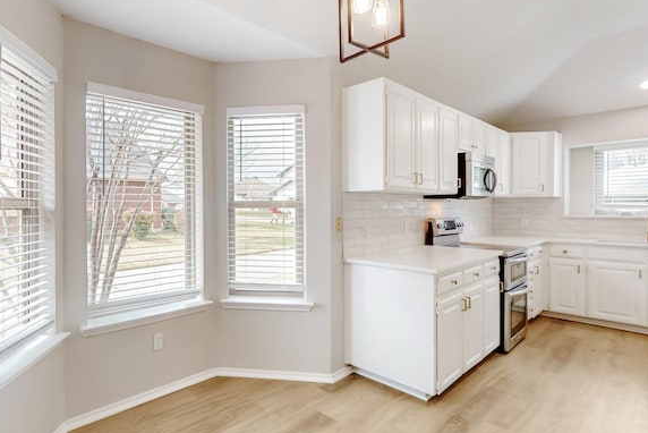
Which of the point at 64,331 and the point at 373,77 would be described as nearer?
the point at 64,331

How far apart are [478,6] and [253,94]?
1.83 meters

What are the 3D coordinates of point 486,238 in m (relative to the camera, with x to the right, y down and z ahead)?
(2.03, 0.27, 4.49)

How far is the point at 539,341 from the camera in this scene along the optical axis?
355cm

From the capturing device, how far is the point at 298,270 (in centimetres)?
276

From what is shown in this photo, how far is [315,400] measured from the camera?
245 cm

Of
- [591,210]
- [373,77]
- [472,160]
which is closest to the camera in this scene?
[373,77]

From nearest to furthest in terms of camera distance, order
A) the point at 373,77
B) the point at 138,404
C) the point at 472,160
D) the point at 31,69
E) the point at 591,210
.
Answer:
the point at 31,69
the point at 138,404
the point at 373,77
the point at 472,160
the point at 591,210

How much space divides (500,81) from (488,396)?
3.05 m

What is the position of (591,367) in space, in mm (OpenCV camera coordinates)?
(2200, 1240, 2988)

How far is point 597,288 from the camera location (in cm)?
398

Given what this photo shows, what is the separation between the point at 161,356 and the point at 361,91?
239cm

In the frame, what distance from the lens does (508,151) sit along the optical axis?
440cm

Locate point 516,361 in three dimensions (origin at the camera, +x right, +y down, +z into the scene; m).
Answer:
(1.64, 1.23, 3.10)

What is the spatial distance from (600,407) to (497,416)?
2.41 feet

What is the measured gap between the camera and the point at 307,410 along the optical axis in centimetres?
233

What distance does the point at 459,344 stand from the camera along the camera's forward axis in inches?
103

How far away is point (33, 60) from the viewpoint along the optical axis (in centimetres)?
172

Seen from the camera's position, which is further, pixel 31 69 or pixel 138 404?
pixel 138 404

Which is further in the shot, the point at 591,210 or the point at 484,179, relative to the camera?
the point at 591,210

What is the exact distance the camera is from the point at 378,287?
2651 millimetres

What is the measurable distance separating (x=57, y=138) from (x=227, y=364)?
194cm

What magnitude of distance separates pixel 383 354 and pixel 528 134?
3431 mm
